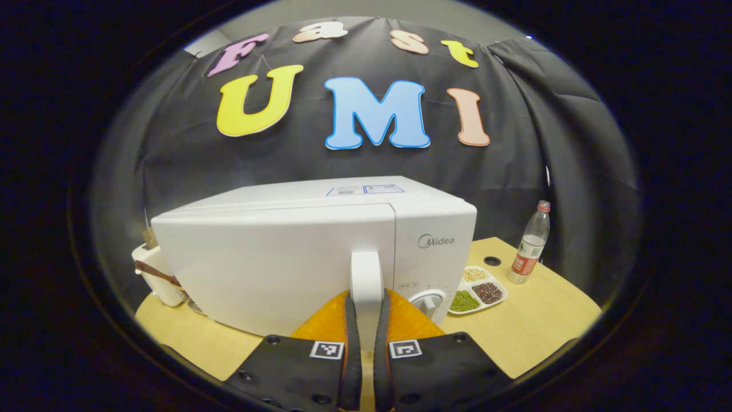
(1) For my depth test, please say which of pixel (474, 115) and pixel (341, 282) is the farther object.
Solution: pixel (474, 115)
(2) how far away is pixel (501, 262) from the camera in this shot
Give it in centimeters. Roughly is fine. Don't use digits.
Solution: forty-three centimetres
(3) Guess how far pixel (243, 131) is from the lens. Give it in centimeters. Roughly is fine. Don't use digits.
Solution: forty-seven centimetres
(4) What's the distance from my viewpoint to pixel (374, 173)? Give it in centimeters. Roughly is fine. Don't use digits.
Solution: fifty-nine centimetres
